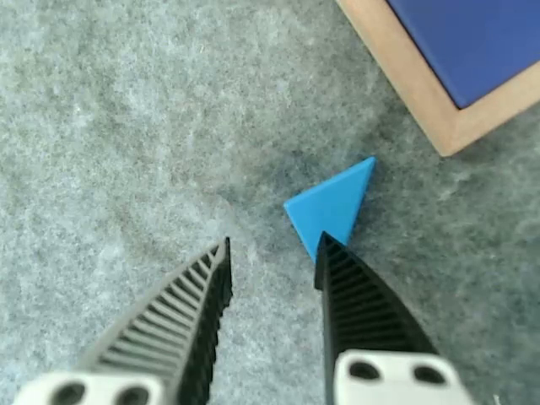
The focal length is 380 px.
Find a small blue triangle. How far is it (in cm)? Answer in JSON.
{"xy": [329, 207], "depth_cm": 12.9}
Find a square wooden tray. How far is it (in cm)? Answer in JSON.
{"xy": [450, 126], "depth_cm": 12.1}
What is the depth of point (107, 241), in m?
0.157
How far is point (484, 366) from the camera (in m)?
0.136
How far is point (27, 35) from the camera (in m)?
0.153
